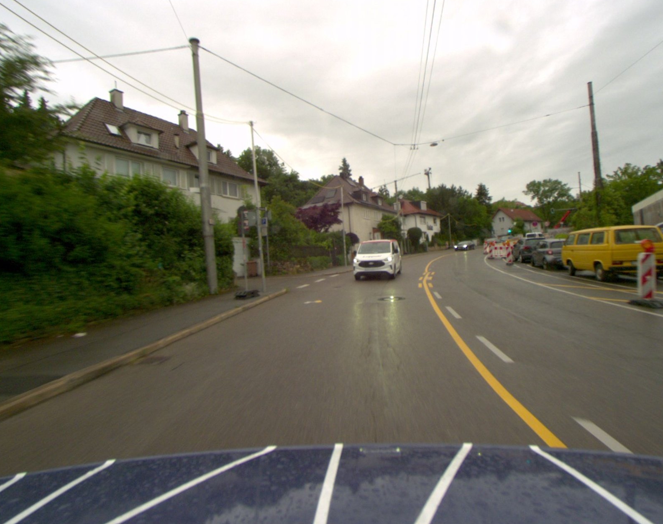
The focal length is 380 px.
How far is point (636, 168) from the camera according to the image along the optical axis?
65486 mm

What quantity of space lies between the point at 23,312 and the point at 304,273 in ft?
58.9

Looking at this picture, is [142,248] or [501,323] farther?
[142,248]

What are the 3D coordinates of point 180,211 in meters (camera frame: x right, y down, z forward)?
(-5.19, -1.75, 13.20)

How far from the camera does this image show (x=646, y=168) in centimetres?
6567

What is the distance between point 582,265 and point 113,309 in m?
15.7

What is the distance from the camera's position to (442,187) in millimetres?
73838

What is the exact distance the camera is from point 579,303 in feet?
34.8

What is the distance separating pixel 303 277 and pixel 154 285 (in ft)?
39.4

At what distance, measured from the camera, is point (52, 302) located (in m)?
7.79

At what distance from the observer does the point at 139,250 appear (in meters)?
12.0

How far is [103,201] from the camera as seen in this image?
11.0 meters

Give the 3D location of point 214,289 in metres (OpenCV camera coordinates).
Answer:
(-4.12, 0.96, 13.63)

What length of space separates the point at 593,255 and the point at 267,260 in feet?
53.4

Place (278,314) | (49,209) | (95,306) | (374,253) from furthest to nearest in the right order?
(374,253), (278,314), (95,306), (49,209)

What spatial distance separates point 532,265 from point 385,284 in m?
9.74

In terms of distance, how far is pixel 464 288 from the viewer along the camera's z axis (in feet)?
48.9

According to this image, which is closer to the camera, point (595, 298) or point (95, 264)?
point (95, 264)

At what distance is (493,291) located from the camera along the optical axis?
1384cm

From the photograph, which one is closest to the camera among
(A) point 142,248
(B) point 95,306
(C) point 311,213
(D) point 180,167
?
(B) point 95,306

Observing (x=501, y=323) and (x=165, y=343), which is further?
(x=501, y=323)

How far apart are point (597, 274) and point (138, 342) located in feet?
47.6

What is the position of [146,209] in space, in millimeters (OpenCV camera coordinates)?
(-5913, -1678, 12325)
